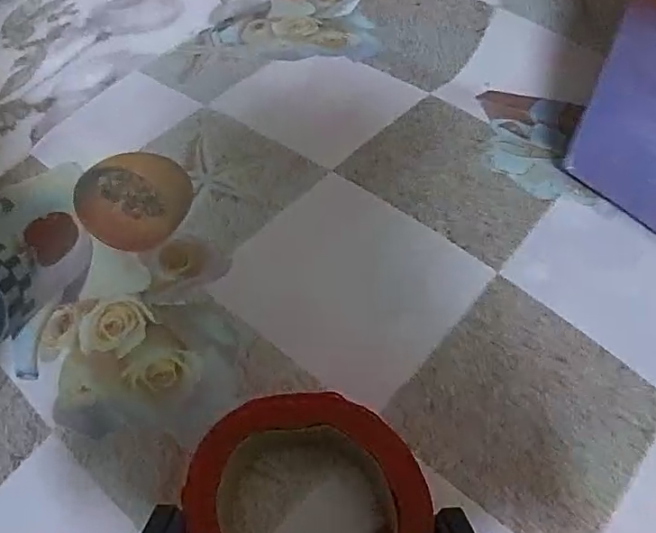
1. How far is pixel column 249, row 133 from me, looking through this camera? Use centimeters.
approximately 20.6 cm
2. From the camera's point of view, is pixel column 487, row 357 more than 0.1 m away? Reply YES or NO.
YES
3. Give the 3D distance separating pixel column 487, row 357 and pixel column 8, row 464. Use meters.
approximately 0.141 m
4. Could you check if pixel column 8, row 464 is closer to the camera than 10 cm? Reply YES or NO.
NO
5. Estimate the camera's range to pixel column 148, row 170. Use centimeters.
approximately 19.8 cm
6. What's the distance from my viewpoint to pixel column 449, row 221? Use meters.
approximately 0.178 m
